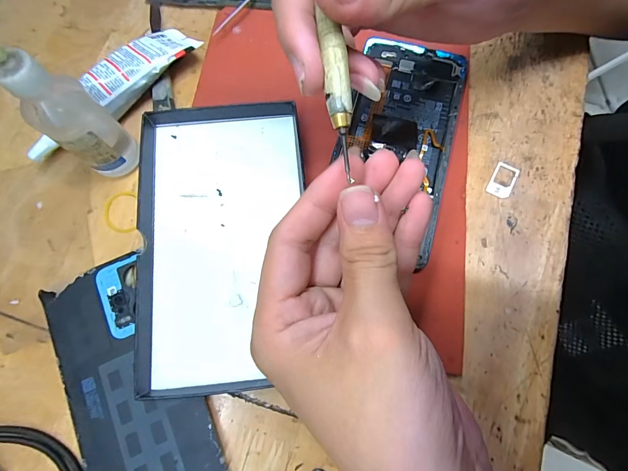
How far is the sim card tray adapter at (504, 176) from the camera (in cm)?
23.3
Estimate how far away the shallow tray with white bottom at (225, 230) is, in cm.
21.1
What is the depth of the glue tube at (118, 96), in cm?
24.1
